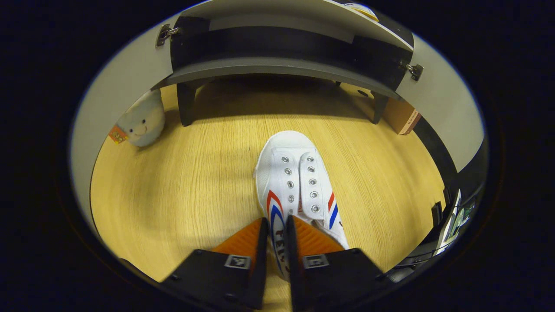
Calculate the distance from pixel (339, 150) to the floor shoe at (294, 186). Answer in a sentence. As the crow flies, pixel (339, 150) to the floor shoe at (294, 186) is 0.14 meters.
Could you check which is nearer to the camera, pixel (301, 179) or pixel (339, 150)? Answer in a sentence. Looking at pixel (301, 179) and pixel (339, 150), the camera sits closer to pixel (301, 179).
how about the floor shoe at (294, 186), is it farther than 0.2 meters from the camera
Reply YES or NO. NO
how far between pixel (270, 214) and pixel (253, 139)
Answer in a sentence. The distance separating pixel (270, 214) and pixel (253, 139) is roughly 0.15 meters.
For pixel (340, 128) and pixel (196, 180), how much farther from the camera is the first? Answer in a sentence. Depth-wise, pixel (340, 128) exceeds pixel (196, 180) by 0.10 meters.
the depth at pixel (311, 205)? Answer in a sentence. The camera sees pixel (311, 205) at a depth of 0.14 meters.
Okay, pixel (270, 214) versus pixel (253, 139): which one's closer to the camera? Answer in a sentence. Between pixel (270, 214) and pixel (253, 139), the lens is nearest to pixel (270, 214).
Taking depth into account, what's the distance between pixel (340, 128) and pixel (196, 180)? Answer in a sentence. The Euclidean distance from pixel (340, 128) to pixel (196, 180) measures 0.30 meters.
